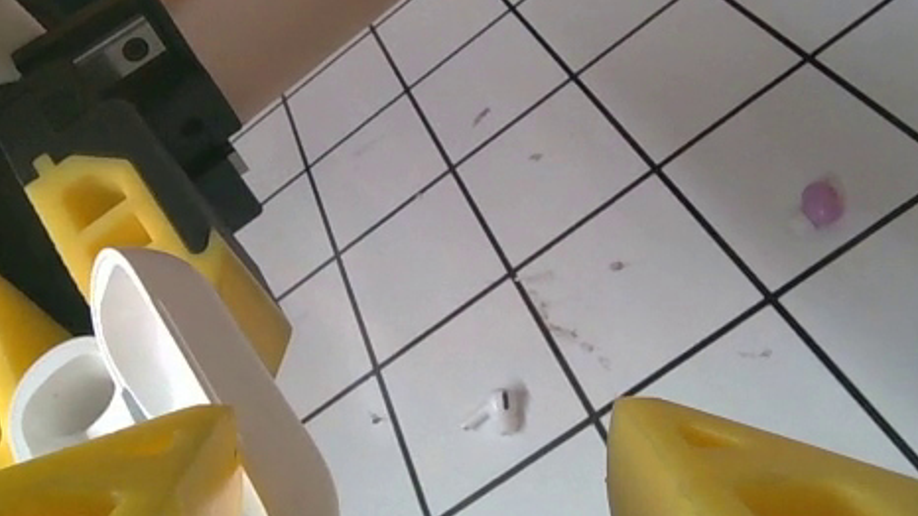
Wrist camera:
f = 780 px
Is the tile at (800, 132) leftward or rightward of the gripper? Confirmed: right.
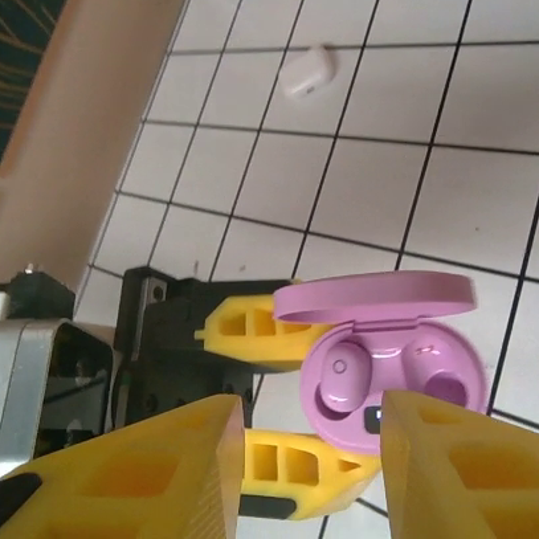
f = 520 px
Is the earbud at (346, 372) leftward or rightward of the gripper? Confirmed: right.
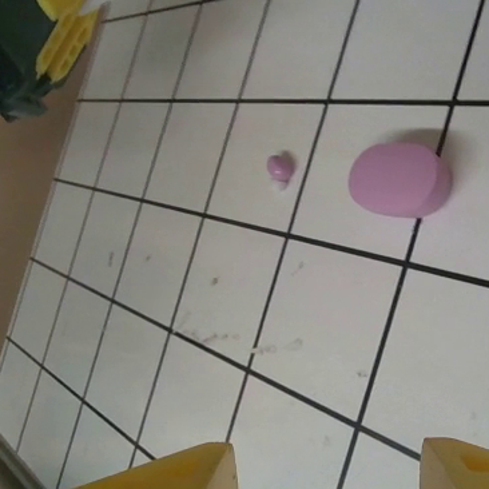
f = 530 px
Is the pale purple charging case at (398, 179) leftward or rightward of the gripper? Confirmed: right.
